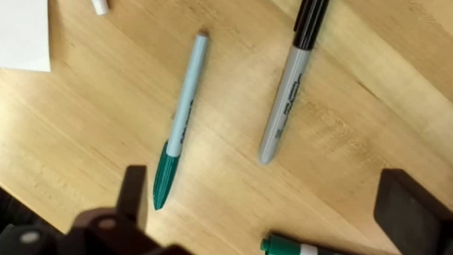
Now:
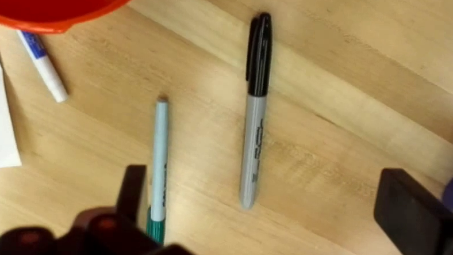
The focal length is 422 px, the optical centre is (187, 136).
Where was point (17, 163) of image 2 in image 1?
[46, 69]
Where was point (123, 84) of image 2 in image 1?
[166, 9]
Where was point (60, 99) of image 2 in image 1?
[100, 11]
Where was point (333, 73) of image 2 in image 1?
[386, 41]
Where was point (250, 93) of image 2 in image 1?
[295, 45]
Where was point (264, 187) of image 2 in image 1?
[285, 146]
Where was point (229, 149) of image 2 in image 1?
[259, 99]
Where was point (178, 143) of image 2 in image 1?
[209, 83]
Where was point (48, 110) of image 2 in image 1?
[86, 22]
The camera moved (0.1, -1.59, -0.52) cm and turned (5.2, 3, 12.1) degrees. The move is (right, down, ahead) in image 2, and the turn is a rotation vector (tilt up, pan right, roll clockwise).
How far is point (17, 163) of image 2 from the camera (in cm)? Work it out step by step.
Same point in image 1: (46, 69)
Lens distortion: small
Without the rotation = (46, 69) rotated by (-5.2, -3, -12.1) degrees = (15, 140)
Parallax in y = 140 - 163 = -23 px
Pixels from centre = 140 - 136 = 4 px
Depth = (focal length · move down - pixels from centre · move ahead) / parallax = (422 · (-1.59) - 4 · (-0.52)) / (-23) = (-670.98 - (-2.08)) / (-23) = -668.9 / (-23) = 29.1 cm
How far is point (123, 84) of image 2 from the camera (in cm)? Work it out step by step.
Same point in image 1: (166, 9)
Lens distortion: small
Without the rotation = (166, 9) rotated by (-5.2, -3, -12.1) degrees = (123, 58)
Parallax in y = 58 - 84 = -26 px
Pixels from centre = 58 - 136 = -78 px
Depth = (focal length · move down - pixels from centre · move ahead) / parallax = (422 · (-1.59) - (-78) · (-0.52)) / (-26) = (-670.98 - 40.56) / (-26) = -711.54 / (-26) = 27.4 cm
